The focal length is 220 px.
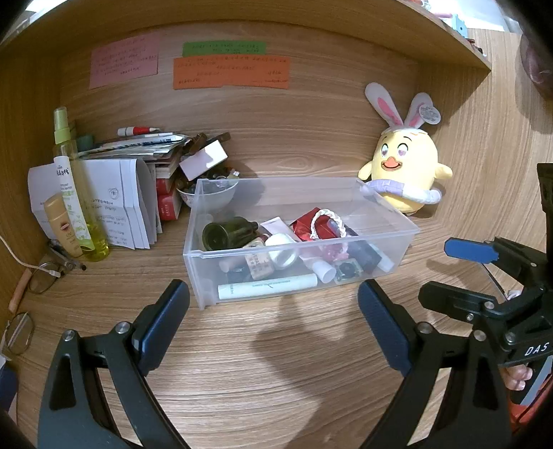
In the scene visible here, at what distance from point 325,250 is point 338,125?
0.322 metres

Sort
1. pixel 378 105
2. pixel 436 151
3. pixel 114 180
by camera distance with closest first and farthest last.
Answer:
pixel 114 180
pixel 436 151
pixel 378 105

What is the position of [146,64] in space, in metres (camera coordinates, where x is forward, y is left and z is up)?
(0.258, 0.229, 0.282)

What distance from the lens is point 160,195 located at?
298 mm

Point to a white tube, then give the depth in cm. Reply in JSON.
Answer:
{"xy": [267, 285], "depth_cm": 21.8}

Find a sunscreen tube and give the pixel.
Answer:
(59, 218)

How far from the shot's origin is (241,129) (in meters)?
0.377

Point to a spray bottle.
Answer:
(77,189)

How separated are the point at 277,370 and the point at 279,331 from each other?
4.2 cm

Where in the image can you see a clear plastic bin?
(388,222)

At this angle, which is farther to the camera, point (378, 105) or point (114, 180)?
point (378, 105)

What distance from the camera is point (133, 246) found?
0.266 meters

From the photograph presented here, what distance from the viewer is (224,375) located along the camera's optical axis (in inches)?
5.96

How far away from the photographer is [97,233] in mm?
237

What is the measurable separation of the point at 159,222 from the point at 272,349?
246mm

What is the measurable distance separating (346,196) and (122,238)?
1.203ft

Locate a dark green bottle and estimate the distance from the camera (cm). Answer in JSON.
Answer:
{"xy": [225, 233], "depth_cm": 23.6}

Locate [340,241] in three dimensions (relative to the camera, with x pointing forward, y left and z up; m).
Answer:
(0.201, -0.060, -0.016)

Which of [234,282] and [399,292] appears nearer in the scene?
[234,282]

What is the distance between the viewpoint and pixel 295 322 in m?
0.206

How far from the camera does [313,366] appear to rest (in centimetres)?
16.5

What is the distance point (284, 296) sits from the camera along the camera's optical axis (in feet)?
0.769
